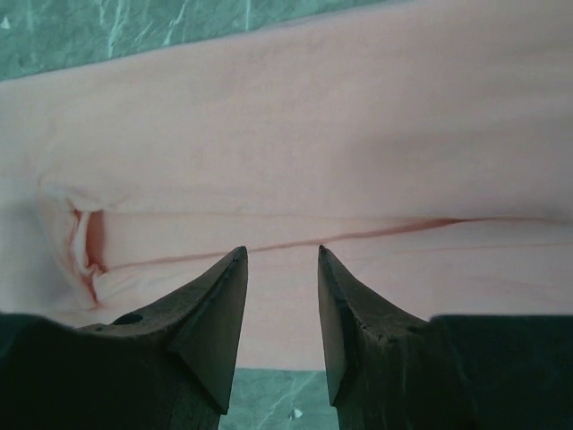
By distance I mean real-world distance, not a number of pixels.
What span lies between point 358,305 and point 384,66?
158mm

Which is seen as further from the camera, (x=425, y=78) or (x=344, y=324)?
(x=425, y=78)

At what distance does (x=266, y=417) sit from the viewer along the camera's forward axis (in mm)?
280

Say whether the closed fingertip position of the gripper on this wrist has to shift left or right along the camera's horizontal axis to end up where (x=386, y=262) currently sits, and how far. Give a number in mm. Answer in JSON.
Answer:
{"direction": "right", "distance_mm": 64}

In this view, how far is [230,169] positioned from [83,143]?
131mm

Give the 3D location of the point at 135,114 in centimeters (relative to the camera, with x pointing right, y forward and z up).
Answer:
(-11.6, 25.7, 7.3)

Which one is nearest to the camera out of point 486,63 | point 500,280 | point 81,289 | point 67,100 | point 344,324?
point 344,324

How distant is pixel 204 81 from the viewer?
0.770 feet

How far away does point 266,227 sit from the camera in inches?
9.59

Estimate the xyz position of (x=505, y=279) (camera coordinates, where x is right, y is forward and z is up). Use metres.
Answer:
(0.123, 0.203, -0.039)

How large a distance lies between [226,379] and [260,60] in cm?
18.5

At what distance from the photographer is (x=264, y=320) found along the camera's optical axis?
26.0cm

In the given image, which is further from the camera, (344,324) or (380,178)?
(380,178)

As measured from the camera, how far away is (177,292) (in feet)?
0.320

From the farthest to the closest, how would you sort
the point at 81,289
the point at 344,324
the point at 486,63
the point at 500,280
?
the point at 81,289
the point at 500,280
the point at 486,63
the point at 344,324

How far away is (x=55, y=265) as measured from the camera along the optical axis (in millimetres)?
319

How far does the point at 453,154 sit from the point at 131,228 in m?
0.240

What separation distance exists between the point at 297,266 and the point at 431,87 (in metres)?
0.138

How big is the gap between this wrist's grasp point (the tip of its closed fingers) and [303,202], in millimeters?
87

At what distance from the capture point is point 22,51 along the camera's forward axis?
27.8cm

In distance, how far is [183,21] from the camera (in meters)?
0.230

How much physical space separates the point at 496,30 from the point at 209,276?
18.7 cm

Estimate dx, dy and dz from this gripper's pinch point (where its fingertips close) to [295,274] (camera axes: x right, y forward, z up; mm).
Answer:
(6, 95, -24)

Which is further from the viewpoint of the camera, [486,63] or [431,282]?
[431,282]

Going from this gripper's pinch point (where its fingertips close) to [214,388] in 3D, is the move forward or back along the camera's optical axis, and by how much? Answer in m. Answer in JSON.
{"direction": "back", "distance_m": 0.056}

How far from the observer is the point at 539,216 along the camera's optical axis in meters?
0.190

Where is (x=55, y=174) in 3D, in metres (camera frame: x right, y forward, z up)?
(-0.201, 0.294, 0.033)
